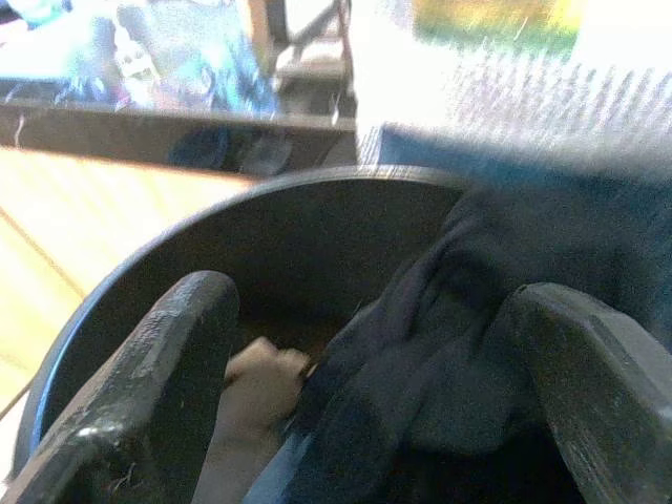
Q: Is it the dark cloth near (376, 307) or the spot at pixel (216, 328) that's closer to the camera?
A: The spot at pixel (216, 328)
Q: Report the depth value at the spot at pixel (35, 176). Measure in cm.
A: 84.2 centimeters
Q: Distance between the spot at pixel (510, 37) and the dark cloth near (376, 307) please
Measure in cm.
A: 16.3 centimeters
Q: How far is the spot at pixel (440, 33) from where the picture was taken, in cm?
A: 22.6 centimeters
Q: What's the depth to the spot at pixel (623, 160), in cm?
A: 23.2 centimeters
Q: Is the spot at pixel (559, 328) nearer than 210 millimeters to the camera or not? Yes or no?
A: Yes
